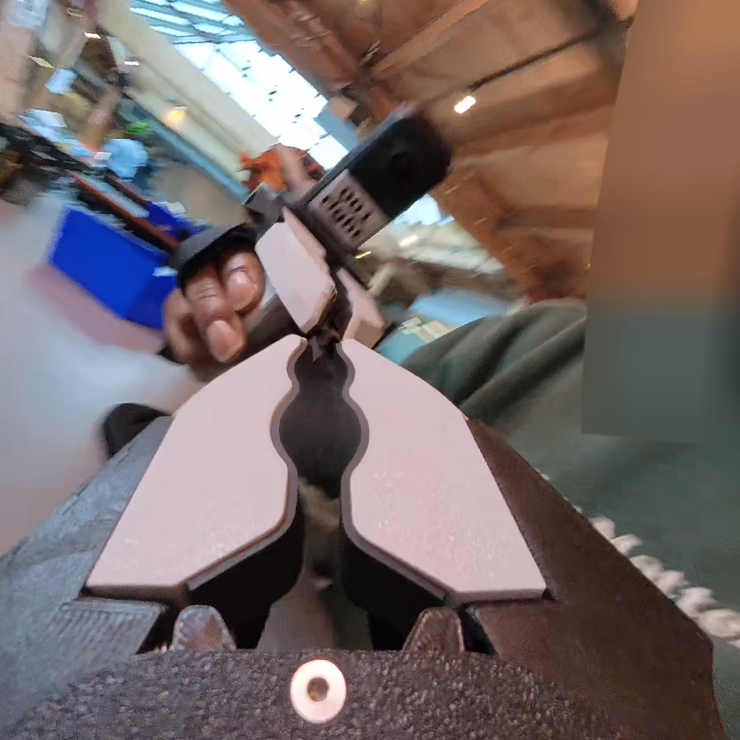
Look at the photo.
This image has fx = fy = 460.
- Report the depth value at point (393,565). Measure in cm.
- The depth is 6.7 cm.
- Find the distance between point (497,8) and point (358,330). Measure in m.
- About 4.166 m, straight-line.
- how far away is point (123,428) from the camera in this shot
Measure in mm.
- About 328 mm from the camera.
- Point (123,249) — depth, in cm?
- Point (123,249) sits about 66.9 cm away.
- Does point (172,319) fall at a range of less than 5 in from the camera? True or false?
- false
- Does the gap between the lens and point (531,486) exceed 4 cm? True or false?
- true
